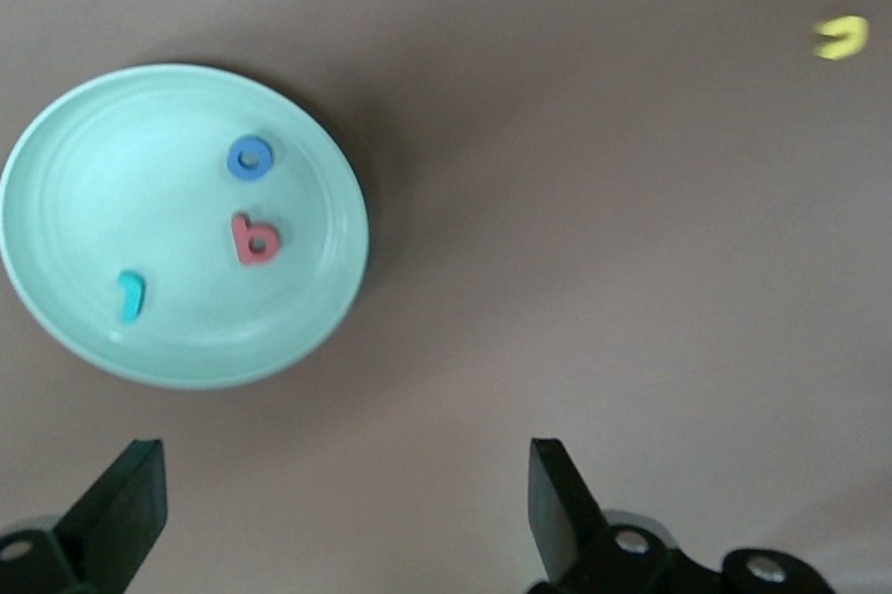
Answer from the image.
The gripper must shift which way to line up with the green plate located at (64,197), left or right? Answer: left
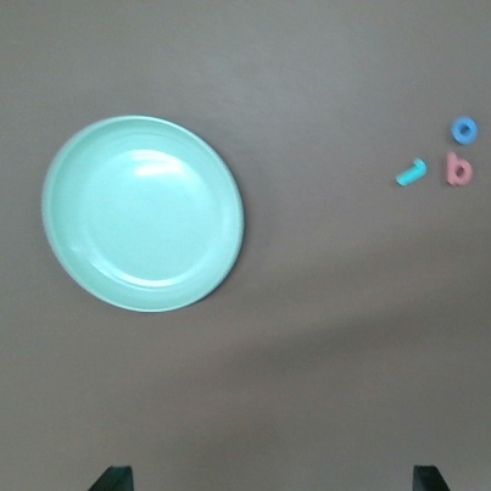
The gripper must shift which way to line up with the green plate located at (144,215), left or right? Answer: left
